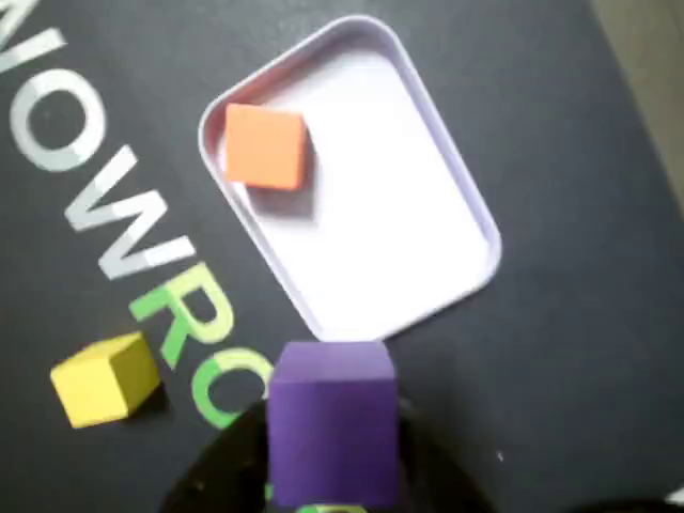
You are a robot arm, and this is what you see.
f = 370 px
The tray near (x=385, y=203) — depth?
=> roughly 144 millimetres
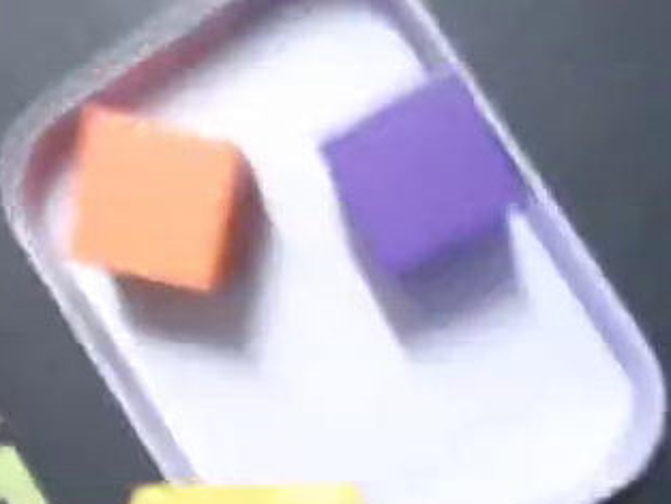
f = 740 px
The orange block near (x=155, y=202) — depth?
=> roughly 113 millimetres
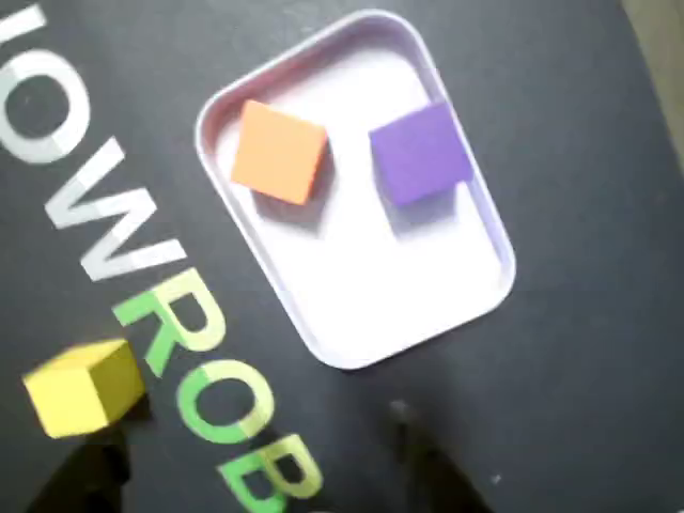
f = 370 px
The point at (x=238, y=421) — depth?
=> roughly 158 millimetres
